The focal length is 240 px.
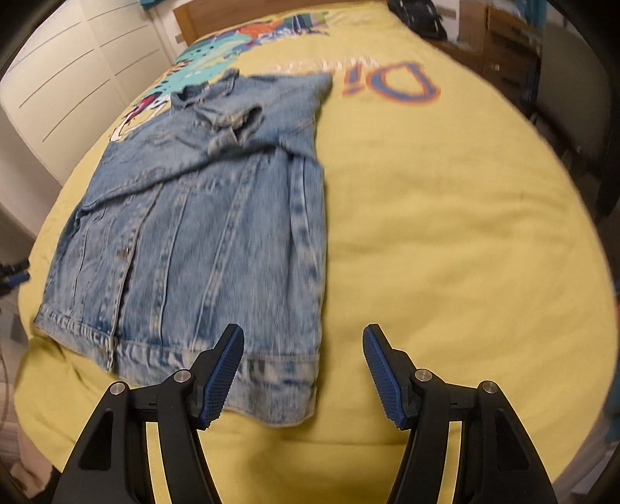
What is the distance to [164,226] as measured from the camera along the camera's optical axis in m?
0.219

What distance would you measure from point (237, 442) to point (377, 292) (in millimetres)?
149

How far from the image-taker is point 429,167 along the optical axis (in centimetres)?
19.6

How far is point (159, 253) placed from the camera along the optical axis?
20.6cm

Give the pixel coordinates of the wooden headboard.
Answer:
(202, 15)

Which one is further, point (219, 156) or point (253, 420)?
point (219, 156)

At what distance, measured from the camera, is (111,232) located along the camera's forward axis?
247 millimetres

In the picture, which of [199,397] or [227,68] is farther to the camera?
[227,68]

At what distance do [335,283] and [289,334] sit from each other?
0.052 m

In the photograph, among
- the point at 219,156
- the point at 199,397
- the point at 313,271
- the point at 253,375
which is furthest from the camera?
the point at 219,156

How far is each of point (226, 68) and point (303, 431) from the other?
832 millimetres

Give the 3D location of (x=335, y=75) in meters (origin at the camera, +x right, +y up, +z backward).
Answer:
(0.052, 0.344, -0.336)

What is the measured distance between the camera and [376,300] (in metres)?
0.156

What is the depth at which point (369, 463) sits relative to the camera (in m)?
0.109

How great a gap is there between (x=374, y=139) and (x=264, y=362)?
233 mm

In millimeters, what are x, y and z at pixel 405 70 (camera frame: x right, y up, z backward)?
(196, 383, -328)

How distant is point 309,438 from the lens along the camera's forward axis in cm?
12.8

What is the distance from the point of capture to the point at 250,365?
5.08 inches
